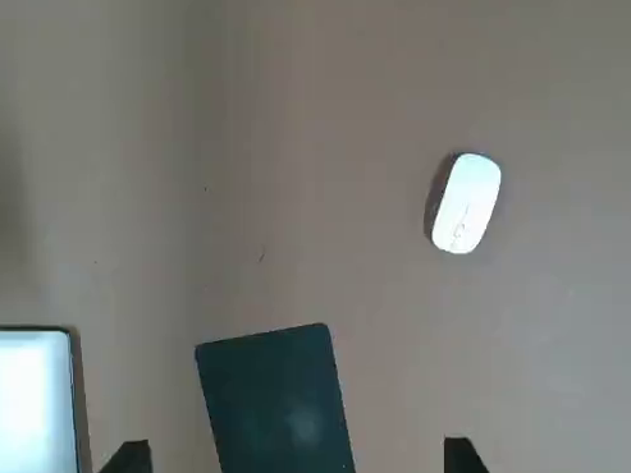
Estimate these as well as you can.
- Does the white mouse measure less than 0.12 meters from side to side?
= Yep.
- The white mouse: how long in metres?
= 0.113
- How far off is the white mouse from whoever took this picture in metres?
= 0.552
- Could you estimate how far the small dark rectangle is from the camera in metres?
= 0.603
